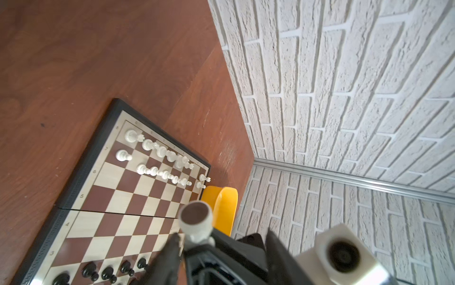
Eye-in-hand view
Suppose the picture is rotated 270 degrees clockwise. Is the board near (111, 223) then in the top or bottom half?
bottom
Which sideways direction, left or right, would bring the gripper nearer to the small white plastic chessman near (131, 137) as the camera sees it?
left
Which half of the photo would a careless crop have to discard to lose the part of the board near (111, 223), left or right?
left
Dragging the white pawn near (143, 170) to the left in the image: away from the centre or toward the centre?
away from the centre
